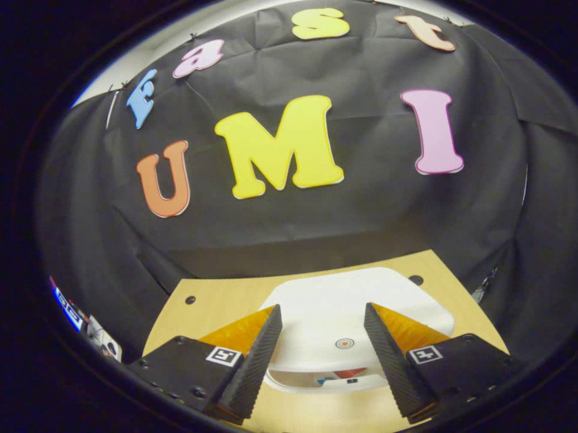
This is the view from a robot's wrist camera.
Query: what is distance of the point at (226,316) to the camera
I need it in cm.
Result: 57.0 cm from the camera.
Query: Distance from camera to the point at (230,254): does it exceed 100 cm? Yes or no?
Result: No
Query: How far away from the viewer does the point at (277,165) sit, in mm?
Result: 540 mm from the camera.
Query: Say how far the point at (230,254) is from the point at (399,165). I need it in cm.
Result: approx 67.2 cm
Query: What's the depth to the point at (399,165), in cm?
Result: Roughly 45.4 cm.
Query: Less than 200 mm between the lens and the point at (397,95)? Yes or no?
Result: No
